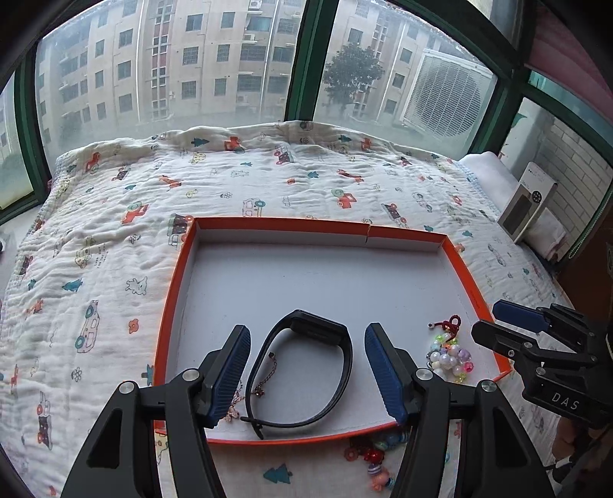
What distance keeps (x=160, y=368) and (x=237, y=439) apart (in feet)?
0.23

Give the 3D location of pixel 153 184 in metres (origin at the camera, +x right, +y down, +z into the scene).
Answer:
(-0.221, -0.117, 0.271)

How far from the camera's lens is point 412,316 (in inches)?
8.41

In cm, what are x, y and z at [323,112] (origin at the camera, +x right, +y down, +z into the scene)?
(3.5, -31.9, 41.3)

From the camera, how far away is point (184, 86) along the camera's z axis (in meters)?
0.29

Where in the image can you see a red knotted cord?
(453, 327)

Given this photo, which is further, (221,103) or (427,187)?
(427,187)

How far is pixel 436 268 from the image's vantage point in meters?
0.27

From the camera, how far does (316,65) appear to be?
305 mm

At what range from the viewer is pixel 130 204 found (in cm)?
24.4

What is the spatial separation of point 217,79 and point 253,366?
0.45 metres

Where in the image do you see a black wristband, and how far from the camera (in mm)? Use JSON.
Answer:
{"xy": [346, 354], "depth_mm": 165}

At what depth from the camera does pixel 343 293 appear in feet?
0.72

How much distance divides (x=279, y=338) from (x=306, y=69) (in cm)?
42.5

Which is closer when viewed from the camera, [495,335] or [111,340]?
[495,335]

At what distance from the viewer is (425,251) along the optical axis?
0.28 meters

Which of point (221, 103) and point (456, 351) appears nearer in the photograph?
point (456, 351)

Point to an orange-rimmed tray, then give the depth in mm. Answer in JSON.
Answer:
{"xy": [174, 284], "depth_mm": 164}

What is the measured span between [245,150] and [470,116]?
2.221ft

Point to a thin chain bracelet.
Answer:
[259, 392]

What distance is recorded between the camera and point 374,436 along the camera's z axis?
13.8 cm
